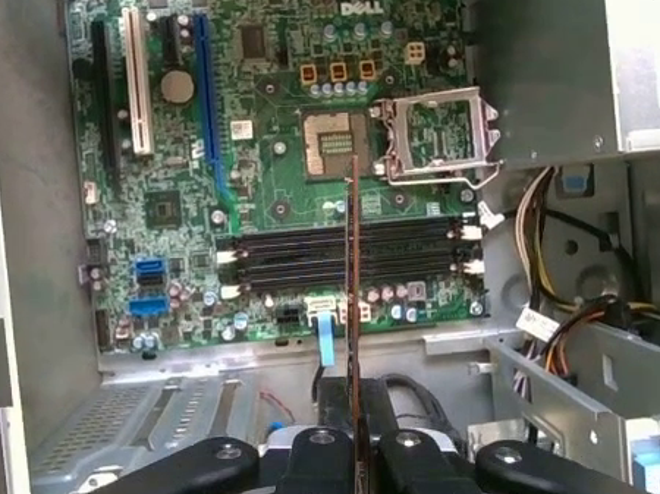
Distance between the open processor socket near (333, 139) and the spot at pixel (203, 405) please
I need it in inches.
6.8 inches
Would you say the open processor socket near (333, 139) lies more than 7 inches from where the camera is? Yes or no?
yes
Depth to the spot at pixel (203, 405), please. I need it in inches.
12.3 inches
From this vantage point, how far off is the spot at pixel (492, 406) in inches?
15.4 inches
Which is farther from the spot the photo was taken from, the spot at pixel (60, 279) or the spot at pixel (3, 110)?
the spot at pixel (60, 279)
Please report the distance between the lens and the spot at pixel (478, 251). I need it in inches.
14.0 inches
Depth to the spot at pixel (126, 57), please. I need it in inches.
13.1 inches
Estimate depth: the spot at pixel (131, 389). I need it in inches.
13.8 inches
